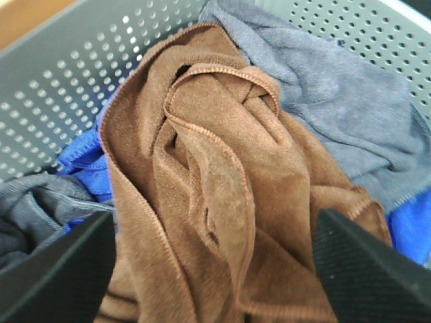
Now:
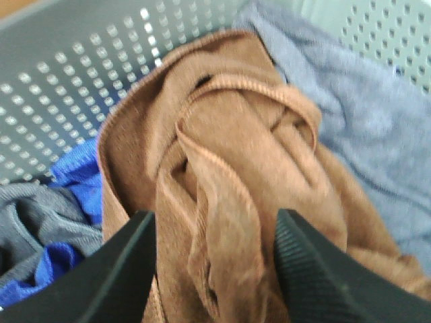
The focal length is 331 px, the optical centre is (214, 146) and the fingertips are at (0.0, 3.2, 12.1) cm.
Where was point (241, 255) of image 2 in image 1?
[232, 196]
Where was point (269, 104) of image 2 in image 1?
[237, 82]
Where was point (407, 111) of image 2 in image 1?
[349, 75]
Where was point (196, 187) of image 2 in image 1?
[186, 157]
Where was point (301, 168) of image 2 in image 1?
[269, 130]
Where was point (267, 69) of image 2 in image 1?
[233, 53]
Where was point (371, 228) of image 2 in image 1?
[329, 171]
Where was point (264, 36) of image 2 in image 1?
[227, 25]
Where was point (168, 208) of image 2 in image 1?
[165, 178]
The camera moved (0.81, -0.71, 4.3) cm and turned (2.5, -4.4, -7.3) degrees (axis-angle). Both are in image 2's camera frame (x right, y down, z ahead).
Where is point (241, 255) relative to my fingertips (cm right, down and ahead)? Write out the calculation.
In image 1: (232, 196)
Lens distortion: small
Without the rotation = (232, 196) rotated by (-2.5, 4.4, 7.3) degrees = (250, 215)
Shift in y = 215 − 255 = -40 px
Pixels from centre = 215 − 146 = 69 px
Depth = (focal length × move down − pixels from centre × move ahead) ÷ shift = (331 × (-0.71) − 69 × 4.3) ÷ (-40) = (-235.01 − 296.7) ÷ (-40) = -531.71 ÷ (-40) = 13.3 cm
Right of the camera = (x − centre x) × depth ÷ focal length = (241 − 214) × 13.3 ÷ 331 = 1.1 cm
Down from the camera = (y − centre y) × depth ÷ focal length = (255 − 146) × 13.3 ÷ 331 = 4.4 cm
Offset = (right, down, depth) − fingertips = (1.1, 4.4, 13.3) − (0.0, 3.2, 12.1) = (1.1, 1.2, 1.2) cm
Between the fingers? maybe
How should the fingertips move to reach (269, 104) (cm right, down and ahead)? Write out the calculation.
In image 1: (237, 82)
Lens distortion: small
Without the rotation = (237, 82) rotated by (-2.5, 4.4, 7.3) degrees = (269, 101)
Shift in y = 101 − 104 = -3 px, too small to triangulate
Estimated depth ≈ 18.6 cm
Right of the camera = (x − centre x) × depth ÷ focal length = (269 − 214) × 18.6 ÷ 331 = 3.1 cm
Down from the camera = (y − centre y) × depth ÷ focal length = (104 − 146) × 18.6 ÷ 331 = -2.4 cm
Offset = (right, down, depth) − fingertips = (3.1, -2.4, 18.6) − (0.0, 3.2, 12.1) = (3.1, -5.6, 6.5) cm
Between the fingers? no
